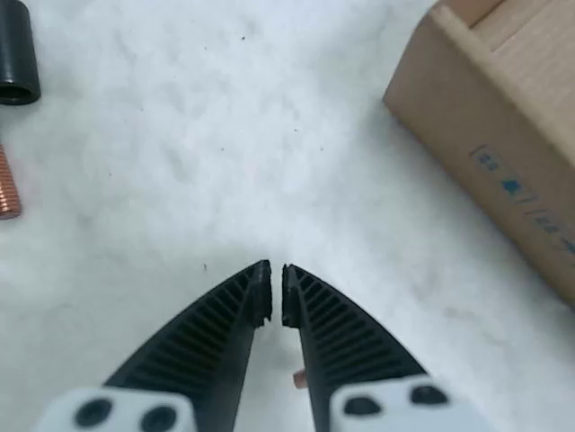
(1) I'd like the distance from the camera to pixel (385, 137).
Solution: 6.1in
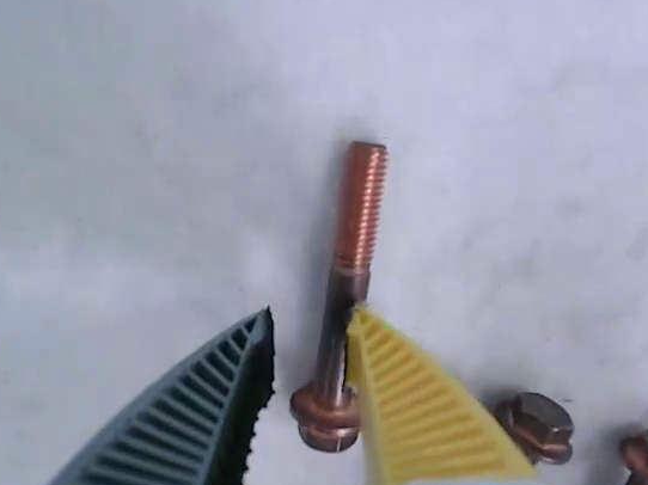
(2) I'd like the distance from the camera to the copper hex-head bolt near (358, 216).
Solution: 4.9in
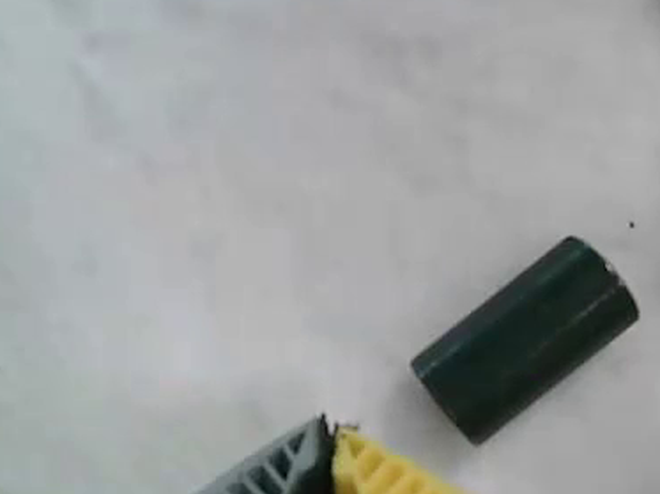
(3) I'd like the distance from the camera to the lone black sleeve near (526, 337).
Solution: 5.4in
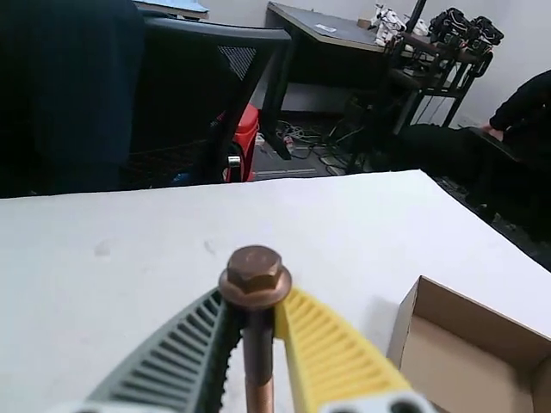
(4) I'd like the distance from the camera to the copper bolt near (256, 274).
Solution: 4.4in
